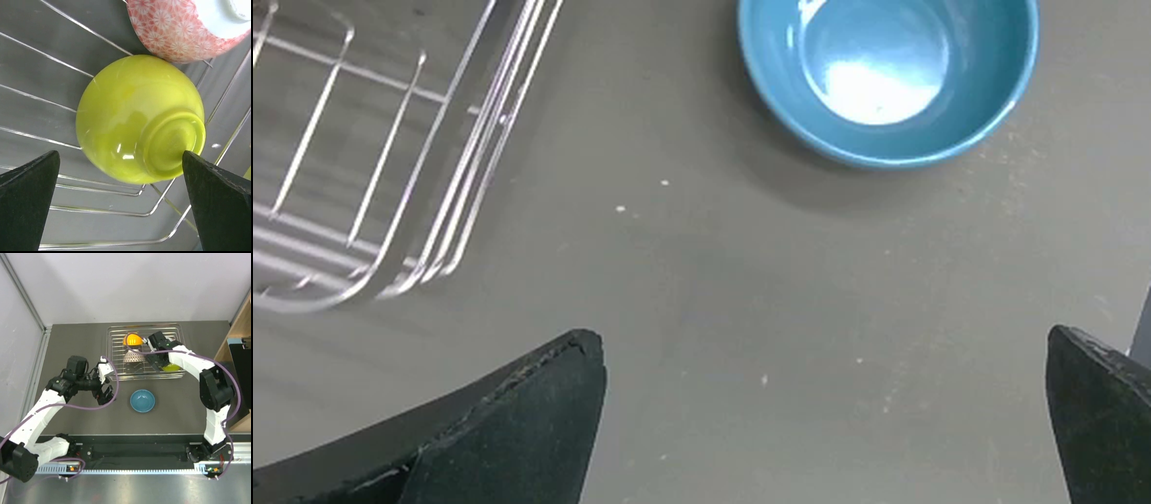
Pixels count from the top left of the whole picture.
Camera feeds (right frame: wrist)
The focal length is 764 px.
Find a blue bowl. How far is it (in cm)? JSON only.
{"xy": [888, 20], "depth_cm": 32.8}
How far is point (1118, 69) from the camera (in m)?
0.343
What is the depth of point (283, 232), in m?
0.307
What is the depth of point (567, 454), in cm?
12.8
